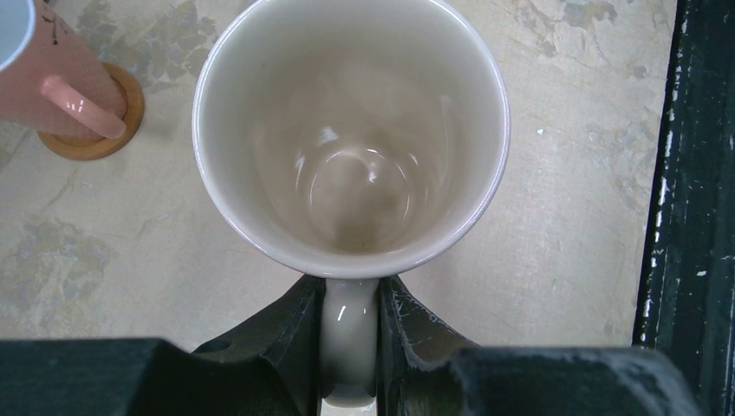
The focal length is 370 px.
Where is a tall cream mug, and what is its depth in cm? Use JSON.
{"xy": [350, 120], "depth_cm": 15.8}
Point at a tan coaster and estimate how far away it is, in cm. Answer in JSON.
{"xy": [72, 149], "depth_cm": 30.6}
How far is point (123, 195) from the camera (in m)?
0.304
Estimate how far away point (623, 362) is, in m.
0.032
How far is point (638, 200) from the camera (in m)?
0.297
